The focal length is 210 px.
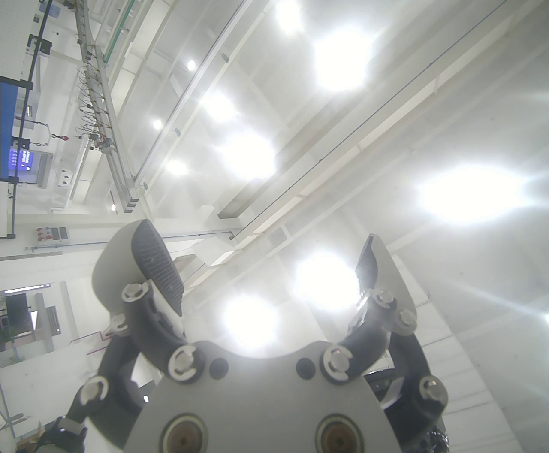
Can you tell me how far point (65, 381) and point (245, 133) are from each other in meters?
7.89

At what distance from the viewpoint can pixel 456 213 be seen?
3.48 metres

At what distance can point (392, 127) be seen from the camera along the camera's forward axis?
3.90 m

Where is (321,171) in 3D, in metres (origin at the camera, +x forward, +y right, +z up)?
(4.569, 1.213, 1.217)

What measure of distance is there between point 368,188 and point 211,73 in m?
3.99

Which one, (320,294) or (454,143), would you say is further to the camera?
(320,294)

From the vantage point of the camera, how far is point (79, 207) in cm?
481.9

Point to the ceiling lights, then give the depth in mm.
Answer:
(467, 193), 3298 mm

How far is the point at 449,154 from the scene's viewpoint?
133.24 inches

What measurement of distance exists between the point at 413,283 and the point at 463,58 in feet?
13.18

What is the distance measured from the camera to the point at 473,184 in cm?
321.0

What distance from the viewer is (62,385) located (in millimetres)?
4819

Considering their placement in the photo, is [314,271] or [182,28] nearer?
[182,28]

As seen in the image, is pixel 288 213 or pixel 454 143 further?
pixel 288 213

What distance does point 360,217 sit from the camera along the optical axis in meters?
4.78

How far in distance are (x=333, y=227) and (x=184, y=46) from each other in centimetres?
506.6

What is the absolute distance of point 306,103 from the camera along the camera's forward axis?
3.95 metres

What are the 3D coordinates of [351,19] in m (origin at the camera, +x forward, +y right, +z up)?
(3.038, 1.348, 3.304)
